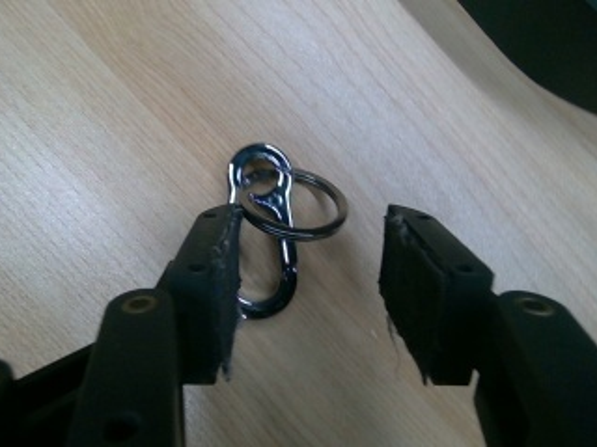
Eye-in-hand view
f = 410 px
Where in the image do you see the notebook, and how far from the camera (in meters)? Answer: Not in view.
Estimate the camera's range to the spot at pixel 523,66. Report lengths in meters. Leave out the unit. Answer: 0.128
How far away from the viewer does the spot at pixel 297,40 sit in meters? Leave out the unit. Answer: 0.123
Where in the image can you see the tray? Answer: No tray in this image.
